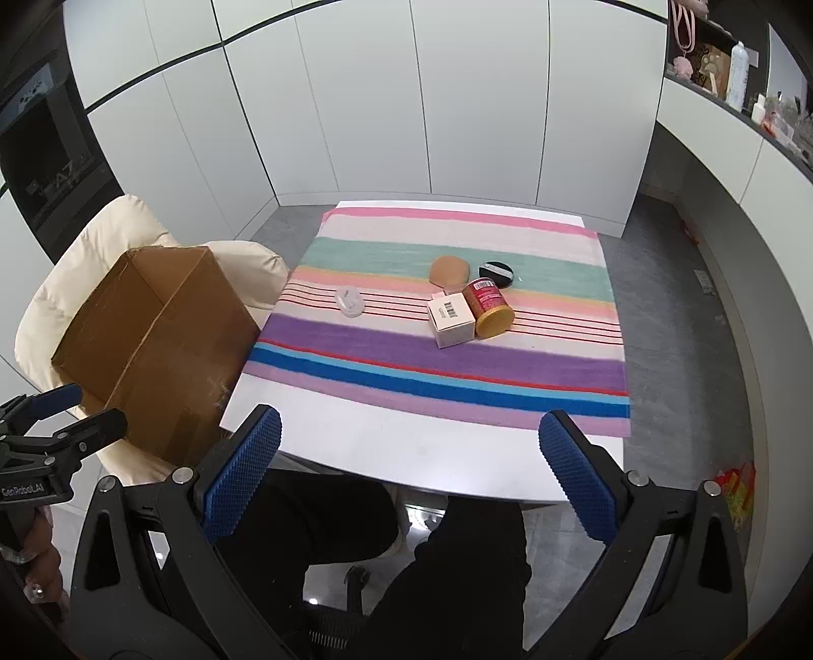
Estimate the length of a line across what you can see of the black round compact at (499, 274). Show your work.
True size: about 5.6 cm
Opposite edges: (482, 264), (512, 282)
Apparent size = sqrt((512 - 482)^2 + (282 - 264)^2) = 35 px
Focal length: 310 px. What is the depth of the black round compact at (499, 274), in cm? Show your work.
Distance from the camera = focal length * true size / apparent size = 310 * 5.6 / 35 = 49.6 cm
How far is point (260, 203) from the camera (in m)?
1.480
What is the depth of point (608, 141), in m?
0.861
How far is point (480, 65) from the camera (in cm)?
80.1
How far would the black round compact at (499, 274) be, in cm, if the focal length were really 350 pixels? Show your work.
Distance from the camera = focal length * true size / apparent size = 350 * 5.6 / 35 = 56.0 cm
